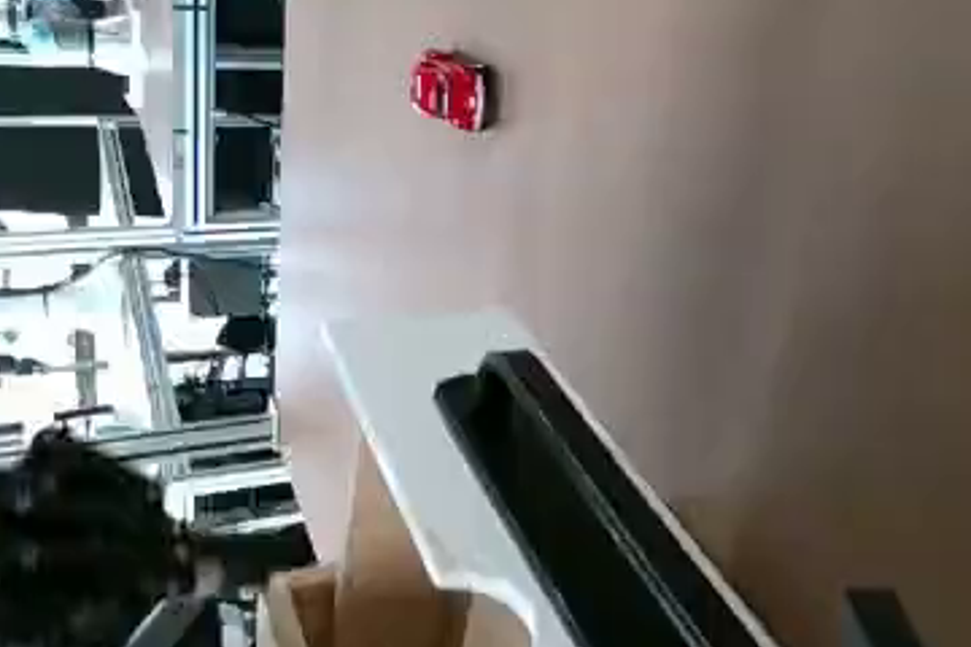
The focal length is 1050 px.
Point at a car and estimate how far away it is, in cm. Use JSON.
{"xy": [451, 84], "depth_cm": 74.4}
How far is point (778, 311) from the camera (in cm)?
45.6
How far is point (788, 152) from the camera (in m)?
0.444
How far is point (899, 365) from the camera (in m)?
0.391
